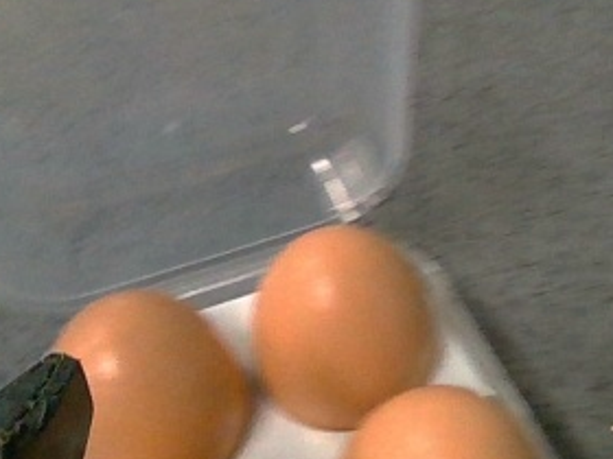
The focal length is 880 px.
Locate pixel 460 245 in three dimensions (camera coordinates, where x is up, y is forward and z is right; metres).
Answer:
(-0.005, 0.270, 0.048)

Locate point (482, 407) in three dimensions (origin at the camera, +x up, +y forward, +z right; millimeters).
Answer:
(-33, 160, 33)

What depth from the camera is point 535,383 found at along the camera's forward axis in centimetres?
23.1

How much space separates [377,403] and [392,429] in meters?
0.027

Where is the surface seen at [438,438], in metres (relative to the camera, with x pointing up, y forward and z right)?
(-0.037, 0.154, 0.023)

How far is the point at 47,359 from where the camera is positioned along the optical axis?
0.098 m

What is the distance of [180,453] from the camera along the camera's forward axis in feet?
0.570

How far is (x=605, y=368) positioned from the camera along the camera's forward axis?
23.2 centimetres

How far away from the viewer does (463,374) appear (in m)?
0.196

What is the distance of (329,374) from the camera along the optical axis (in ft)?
0.599

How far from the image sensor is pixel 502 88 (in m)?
0.326

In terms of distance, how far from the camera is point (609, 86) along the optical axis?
0.322 meters

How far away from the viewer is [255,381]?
198 mm
